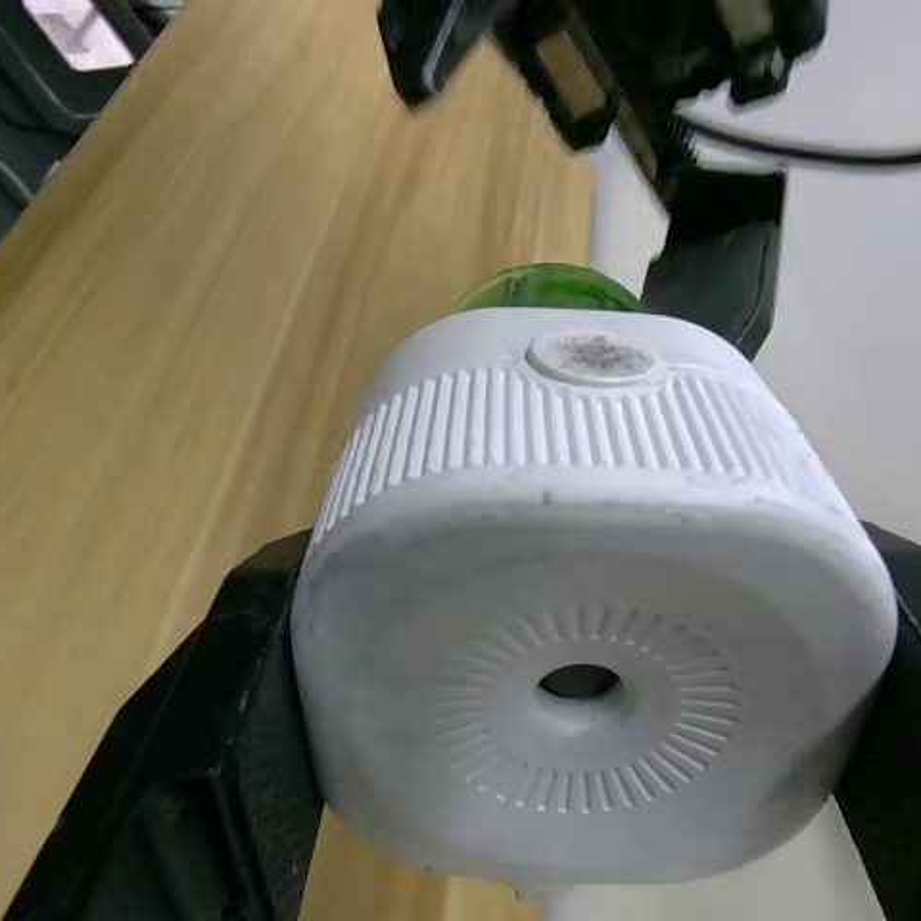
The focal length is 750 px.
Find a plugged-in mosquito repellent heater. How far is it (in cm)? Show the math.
Pixel: (593, 614)
Endpoints: (296, 598), (893, 598)
Size in the image = 893 - 296 = 597 px
Actual size ~ 5.2 cm
Depth = focal length * actual size / size in the image = 750 * 5.2 / 597 = 6.5 cm
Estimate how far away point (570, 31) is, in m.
0.150
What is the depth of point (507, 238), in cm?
47.7
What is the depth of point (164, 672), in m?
0.064
